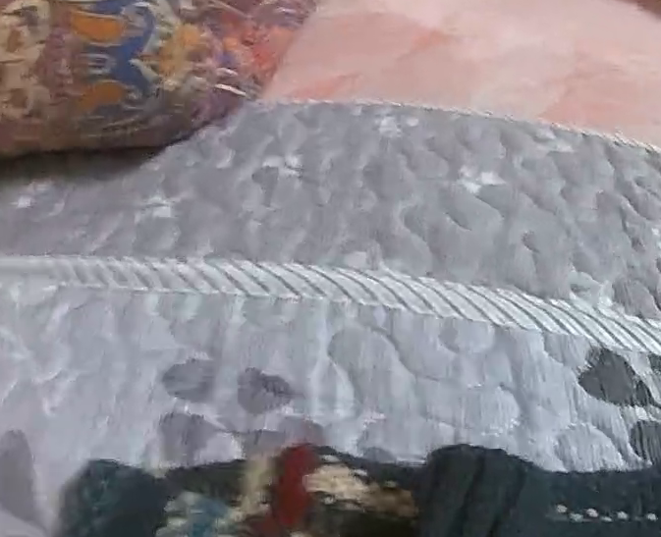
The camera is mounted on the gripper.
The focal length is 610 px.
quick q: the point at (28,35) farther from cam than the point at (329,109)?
No.
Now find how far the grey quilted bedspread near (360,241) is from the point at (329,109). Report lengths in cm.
12
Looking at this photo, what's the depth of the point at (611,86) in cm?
36
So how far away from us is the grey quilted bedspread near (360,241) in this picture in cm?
23
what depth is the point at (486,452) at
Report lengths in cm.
12
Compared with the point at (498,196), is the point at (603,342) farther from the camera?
No.
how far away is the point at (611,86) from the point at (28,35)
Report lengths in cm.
34
